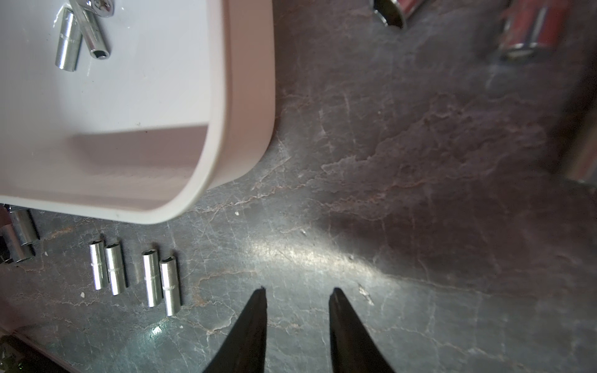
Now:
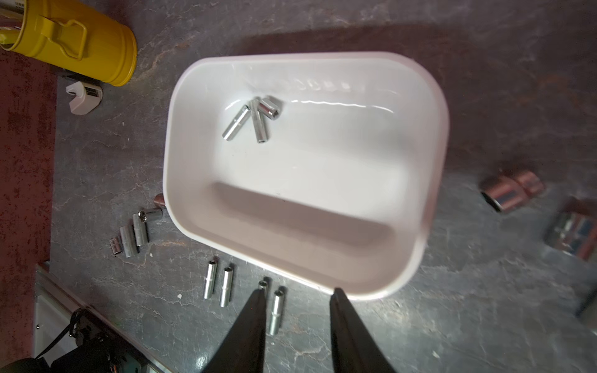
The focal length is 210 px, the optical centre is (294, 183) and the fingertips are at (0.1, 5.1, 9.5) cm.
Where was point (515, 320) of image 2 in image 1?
[461, 207]
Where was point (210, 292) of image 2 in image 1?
[103, 280]
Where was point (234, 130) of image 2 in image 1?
[69, 52]
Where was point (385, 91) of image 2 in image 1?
out of view
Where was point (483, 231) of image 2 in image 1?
[393, 78]
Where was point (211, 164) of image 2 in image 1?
[62, 112]
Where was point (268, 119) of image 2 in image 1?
[102, 20]
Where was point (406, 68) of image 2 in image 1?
out of view
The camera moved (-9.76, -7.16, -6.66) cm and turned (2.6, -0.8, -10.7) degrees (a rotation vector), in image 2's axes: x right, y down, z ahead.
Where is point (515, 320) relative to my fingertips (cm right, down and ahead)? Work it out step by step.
Same point in image 1: (461, 207)
Lens distortion: small, but non-square pixels can throw off triangulation
Estimated depth ~ 16.9 cm
Right of the camera ~ 17.9 cm
Down from the camera ~ 10.3 cm
Offset = (right, down, depth) - fingertips = (17.9, 10.3, 16.9) - (0.1, 5.1, 9.5) = (17.8, 5.2, 7.4) cm
Between the fingers? no
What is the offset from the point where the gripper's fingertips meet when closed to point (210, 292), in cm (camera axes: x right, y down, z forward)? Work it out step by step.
Same point in image 1: (103, 280)
Lens distortion: small
Corrected for the turn = (103, 280) rotated by (-2.6, 0.8, 10.7) degrees = (89, 253)
Disparity in x = 89 - 210 = -121 px
Pixels from centre = 89 - 294 = -205 px
Depth = (focal length * move right - pixels from centre * move ahead) / disparity = (210 * (-9.76) - (-205) * (-6.66)) / (-121) = (-2049.6 - 1365.3) / (-121) = -3414.9 / (-121) = 28.2 cm
Right of the camera ~ -11.4 cm
Down from the camera ~ 13.7 cm
Offset = (right, down, depth) - fingertips = (-11.4, 13.7, 28.2) - (0.1, 5.1, 9.5) = (-11.5, 8.6, 18.7) cm
Between the fingers? no
